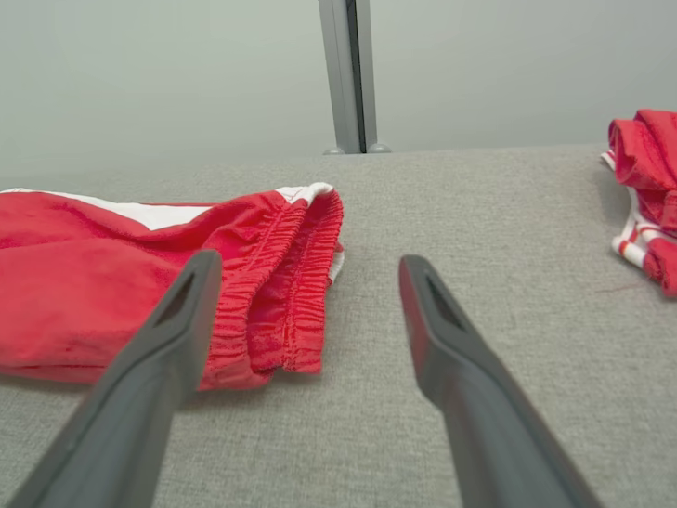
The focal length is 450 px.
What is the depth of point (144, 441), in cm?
6.6
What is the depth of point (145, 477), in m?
0.065
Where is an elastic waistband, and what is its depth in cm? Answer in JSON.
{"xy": [282, 282], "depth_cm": 20.6}
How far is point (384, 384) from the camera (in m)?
0.193
